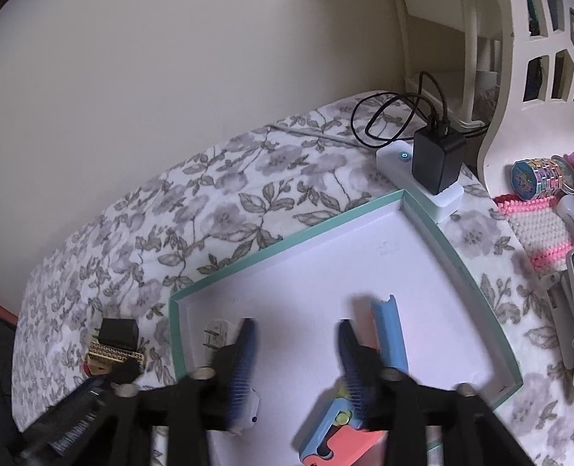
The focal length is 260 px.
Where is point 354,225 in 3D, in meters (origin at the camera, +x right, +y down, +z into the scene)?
(0.072, -0.009, 0.270)

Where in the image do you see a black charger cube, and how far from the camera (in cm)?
(118,330), 25.8 cm

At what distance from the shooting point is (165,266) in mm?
336

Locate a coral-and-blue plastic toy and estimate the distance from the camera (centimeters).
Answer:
(337, 443), 14.6 centimeters

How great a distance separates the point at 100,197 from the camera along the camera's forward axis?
51.0 centimetres

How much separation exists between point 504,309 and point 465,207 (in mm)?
128

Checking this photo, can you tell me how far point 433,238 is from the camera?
227 mm

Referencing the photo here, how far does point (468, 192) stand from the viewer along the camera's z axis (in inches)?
10.12

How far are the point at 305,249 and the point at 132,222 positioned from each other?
36.2 centimetres

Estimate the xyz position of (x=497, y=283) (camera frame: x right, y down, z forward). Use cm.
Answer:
(21.1, 4.5, 19.1)

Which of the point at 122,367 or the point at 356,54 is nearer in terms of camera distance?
the point at 122,367

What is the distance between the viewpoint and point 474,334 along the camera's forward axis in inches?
6.84

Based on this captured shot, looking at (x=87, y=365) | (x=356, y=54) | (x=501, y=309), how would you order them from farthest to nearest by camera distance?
(x=356, y=54) → (x=87, y=365) → (x=501, y=309)

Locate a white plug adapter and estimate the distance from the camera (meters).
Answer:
(216,333), 0.209 meters

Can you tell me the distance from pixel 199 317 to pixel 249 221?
0.14m

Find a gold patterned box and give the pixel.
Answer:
(116, 356)

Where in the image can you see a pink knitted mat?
[540, 223]

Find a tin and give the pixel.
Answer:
(540, 175)

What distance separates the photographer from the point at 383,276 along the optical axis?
0.23 metres

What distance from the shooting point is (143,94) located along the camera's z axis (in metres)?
0.39

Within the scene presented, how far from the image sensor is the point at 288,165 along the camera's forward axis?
37.0cm

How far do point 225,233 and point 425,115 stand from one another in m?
0.39

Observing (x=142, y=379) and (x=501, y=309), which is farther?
(x=142, y=379)
